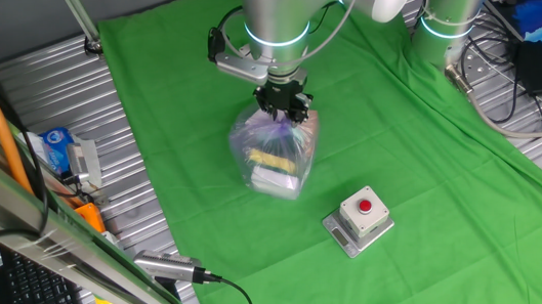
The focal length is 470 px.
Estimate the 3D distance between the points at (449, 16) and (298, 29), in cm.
46.0
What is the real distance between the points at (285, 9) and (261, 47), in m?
0.101
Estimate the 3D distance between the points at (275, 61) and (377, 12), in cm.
18.1
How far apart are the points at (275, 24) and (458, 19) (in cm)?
52.1
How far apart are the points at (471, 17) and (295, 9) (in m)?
0.539
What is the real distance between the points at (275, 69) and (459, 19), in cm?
48.1
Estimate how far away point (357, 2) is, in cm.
69.4
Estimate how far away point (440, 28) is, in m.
1.066
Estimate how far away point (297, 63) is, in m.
0.781
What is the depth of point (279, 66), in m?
0.767
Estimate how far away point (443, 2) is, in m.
1.006
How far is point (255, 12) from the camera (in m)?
0.664
